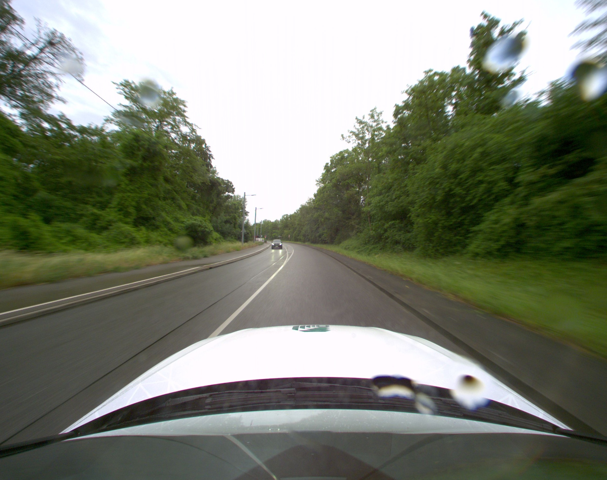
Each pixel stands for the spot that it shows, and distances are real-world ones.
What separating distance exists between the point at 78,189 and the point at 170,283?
17292 mm

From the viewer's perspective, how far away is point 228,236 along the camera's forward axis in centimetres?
4553

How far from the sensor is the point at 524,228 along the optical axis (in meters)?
8.26

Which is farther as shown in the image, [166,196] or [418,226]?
[166,196]

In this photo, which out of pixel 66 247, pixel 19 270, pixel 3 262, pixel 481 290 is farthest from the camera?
pixel 66 247

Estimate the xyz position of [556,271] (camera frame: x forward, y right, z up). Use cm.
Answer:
(652, 714, -92)

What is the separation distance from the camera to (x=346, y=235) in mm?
37723

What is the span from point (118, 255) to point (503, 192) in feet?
60.4

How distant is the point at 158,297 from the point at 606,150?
12487 millimetres

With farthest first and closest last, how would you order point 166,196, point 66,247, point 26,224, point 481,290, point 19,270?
point 166,196, point 66,247, point 26,224, point 19,270, point 481,290

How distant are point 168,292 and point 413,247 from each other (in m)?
15.3

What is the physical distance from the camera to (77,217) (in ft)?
51.0

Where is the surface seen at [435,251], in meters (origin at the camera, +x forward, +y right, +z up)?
(12.77, 7.20, -0.73)

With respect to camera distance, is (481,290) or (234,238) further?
(234,238)

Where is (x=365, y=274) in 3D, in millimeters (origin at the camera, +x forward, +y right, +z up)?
(9144, 2338, -1427)

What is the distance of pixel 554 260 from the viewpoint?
7.08 m

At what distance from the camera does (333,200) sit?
131 feet

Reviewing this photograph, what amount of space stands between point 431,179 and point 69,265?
1595 centimetres

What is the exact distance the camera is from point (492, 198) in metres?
10.2

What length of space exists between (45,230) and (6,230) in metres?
1.65

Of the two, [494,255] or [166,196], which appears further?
[166,196]

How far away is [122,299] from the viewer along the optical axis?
596 centimetres

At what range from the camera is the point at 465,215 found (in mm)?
11405
